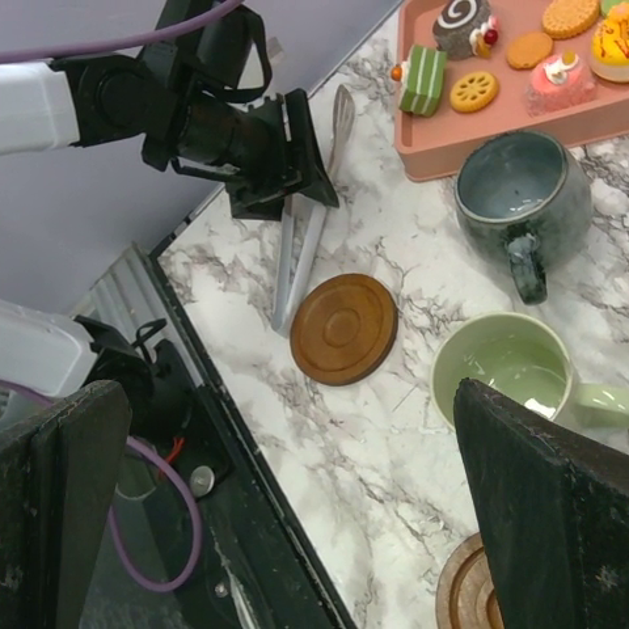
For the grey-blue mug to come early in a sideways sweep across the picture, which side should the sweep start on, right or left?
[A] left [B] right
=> [B]
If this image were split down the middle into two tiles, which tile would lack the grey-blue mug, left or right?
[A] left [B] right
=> [A]
